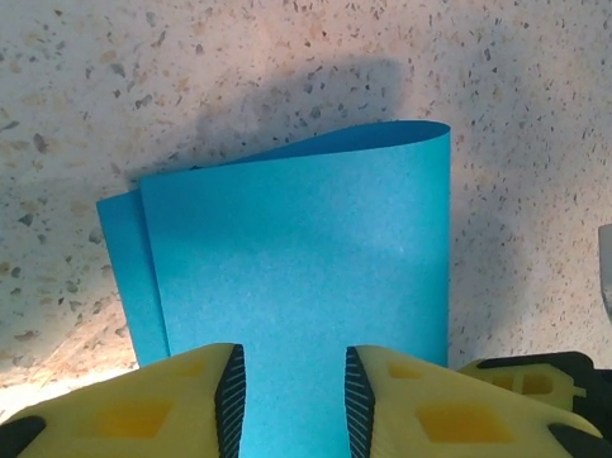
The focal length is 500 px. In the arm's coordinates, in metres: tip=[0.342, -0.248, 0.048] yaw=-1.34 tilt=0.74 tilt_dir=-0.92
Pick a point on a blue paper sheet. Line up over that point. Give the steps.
Blue paper sheet: pixel (302, 251)
Going straight down, the gripper lands at: (208, 308)
Offset right in the picture ≈ 0.022 m
Offset up in the picture ≈ 0.012 m
Picture right, in the arm's axes = (cos(yaw), sin(yaw)) = (cos(-1.34), sin(-1.34)) = (0.229, -0.973)
Picture up, in the arm's axes = (-sin(yaw), cos(yaw)) = (0.973, 0.229)
Move = offset right × picture right + offset up × picture up = 0.022 × (0.229, -0.973) + 0.012 × (0.973, 0.229) = (0.017, -0.019) m
Goal = tip + move = (0.342, -0.248) + (0.017, -0.019) = (0.359, -0.267) m
Length of the move = √(0.017² + (-0.019)²) = 0.025 m
Already lined up (within 0.02 m)? 0.025 ≥ 0.02, so no
